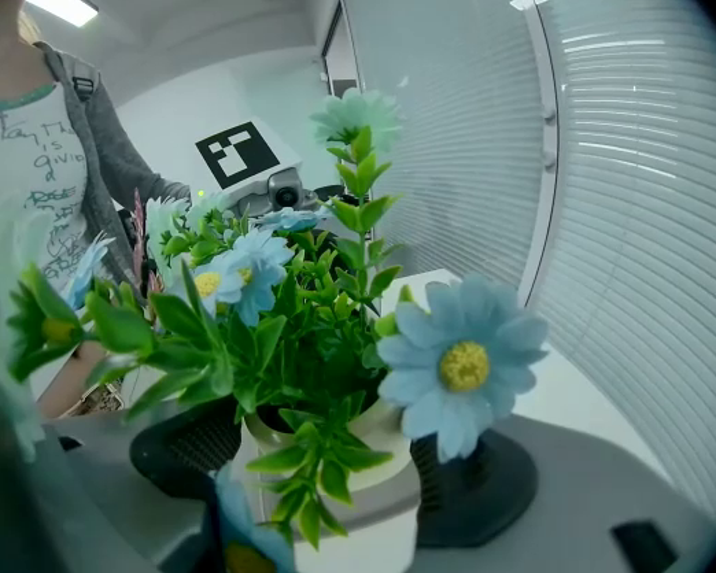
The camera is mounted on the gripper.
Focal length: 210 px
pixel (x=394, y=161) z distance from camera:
964 millimetres
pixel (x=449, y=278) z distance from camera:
594 millimetres
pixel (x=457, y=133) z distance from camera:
555 millimetres
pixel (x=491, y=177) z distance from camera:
505 millimetres
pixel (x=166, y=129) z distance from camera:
1257 millimetres
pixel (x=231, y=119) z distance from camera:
1476 millimetres
